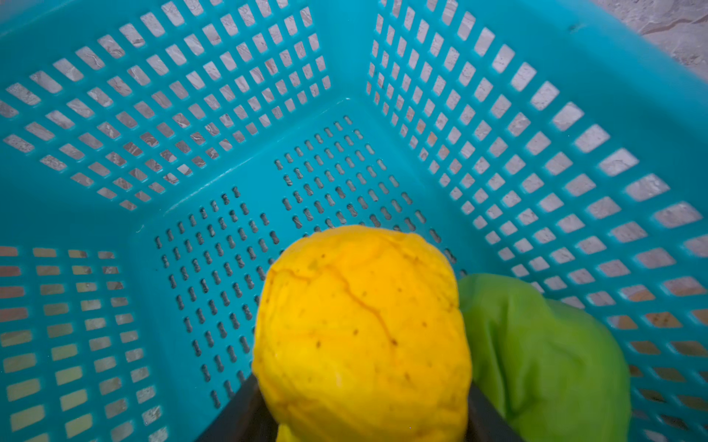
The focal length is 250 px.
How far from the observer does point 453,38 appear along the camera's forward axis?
110 mm

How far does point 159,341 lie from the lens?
157mm

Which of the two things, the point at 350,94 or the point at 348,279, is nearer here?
the point at 348,279

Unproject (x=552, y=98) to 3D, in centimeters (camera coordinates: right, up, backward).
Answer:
(7.1, 4.0, -9.0)

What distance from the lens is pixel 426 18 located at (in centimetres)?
11.7

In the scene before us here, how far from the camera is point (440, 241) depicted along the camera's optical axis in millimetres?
163

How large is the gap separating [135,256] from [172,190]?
0.163 ft

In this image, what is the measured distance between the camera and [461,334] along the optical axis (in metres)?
0.066

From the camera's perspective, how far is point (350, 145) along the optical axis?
0.618ft

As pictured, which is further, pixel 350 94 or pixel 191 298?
pixel 350 94

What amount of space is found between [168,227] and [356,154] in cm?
14.5

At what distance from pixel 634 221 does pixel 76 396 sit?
238mm

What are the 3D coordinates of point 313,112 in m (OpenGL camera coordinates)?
(-0.033, 0.075, -0.194)

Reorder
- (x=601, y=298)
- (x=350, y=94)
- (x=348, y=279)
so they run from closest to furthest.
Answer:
(x=348, y=279), (x=601, y=298), (x=350, y=94)

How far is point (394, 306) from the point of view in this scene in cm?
6.1

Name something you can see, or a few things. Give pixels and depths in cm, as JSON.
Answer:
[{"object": "yellow oval fruit", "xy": [360, 325], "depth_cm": 5.8}]

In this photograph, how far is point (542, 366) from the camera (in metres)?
0.094
